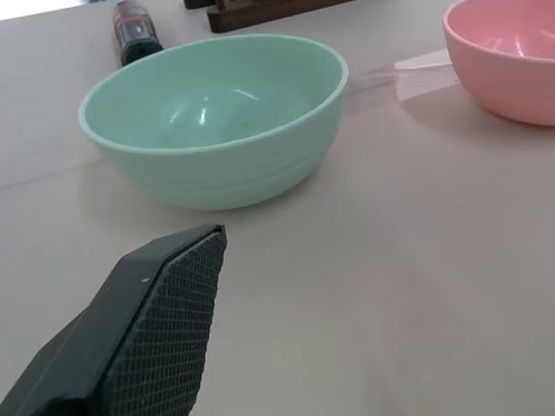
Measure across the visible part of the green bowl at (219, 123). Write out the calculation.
Physical size: about 11.9 cm
Edges: (93, 142), (341, 106)
Size in the image = sqrt((341 - 93)^2 + (142 - 106)^2) = 251 px
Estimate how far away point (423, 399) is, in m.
0.171
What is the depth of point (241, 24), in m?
0.544
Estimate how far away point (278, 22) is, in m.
0.541
